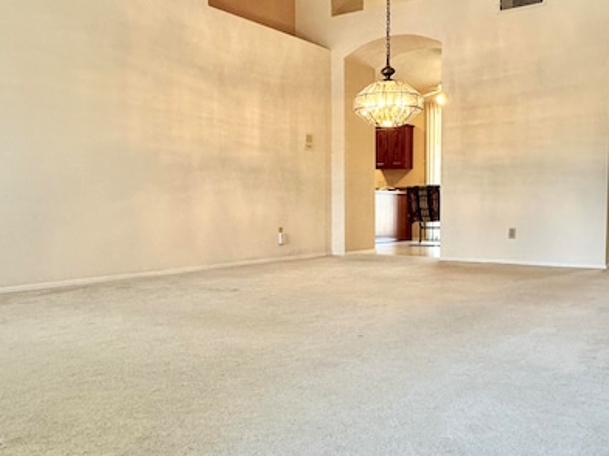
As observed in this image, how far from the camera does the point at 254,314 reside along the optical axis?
3206 millimetres

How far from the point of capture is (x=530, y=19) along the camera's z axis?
19.2ft

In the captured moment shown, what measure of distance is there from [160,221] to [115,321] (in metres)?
2.34

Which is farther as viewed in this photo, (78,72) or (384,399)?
(78,72)

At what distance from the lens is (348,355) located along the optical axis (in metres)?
2.24

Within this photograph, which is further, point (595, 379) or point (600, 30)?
point (600, 30)

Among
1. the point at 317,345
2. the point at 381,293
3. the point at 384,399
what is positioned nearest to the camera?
the point at 384,399

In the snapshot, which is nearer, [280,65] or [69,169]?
[69,169]

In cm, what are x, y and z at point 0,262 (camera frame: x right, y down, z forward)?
(-219, 26, 417)

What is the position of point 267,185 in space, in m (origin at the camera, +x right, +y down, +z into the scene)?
(-0.40, -0.48, 6.44)

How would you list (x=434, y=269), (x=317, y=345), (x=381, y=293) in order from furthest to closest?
(x=434, y=269) → (x=381, y=293) → (x=317, y=345)

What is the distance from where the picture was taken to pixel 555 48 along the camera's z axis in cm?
573

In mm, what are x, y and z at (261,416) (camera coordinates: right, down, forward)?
(-121, 541, 1600)

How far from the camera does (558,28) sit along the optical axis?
5.69 meters

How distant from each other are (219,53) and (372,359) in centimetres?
450

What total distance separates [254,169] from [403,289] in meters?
2.70

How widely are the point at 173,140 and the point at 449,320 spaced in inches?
135

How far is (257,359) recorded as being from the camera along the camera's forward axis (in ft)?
7.30

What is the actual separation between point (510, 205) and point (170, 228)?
355cm

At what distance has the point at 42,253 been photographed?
4414mm

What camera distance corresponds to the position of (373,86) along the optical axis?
595 cm

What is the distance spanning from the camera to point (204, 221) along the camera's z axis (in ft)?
18.7

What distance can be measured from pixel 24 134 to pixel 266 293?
2.17m
